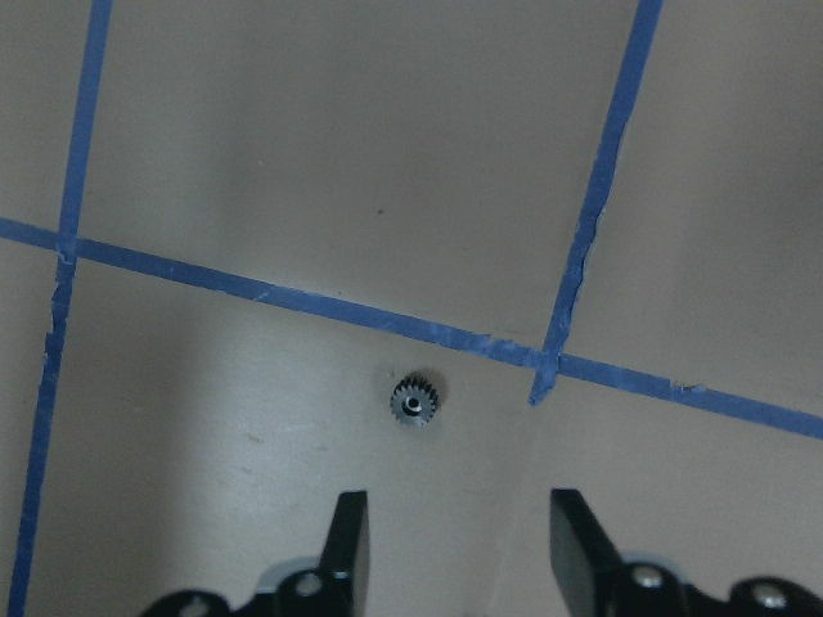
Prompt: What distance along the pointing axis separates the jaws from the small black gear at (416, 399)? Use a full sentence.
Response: The axial distance from the jaws to the small black gear at (416, 399) is 124 millimetres.

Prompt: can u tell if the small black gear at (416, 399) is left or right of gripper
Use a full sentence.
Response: The side of the gripper that the small black gear at (416, 399) is on is the left.

